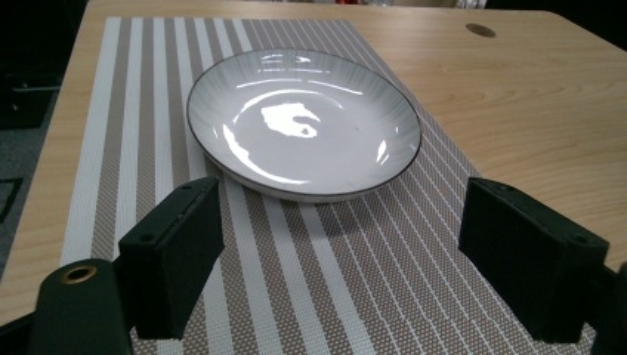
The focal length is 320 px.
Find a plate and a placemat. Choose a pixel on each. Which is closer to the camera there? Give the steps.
Plate: pixel (305, 124), depth ≈ 27.6 cm
Placemat: pixel (345, 277), depth ≈ 19.2 cm
Depths: 19.2 < 27.6
Closer to the camera: placemat
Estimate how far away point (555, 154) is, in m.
0.31
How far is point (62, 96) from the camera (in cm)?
26.0
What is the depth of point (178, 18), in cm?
37.9
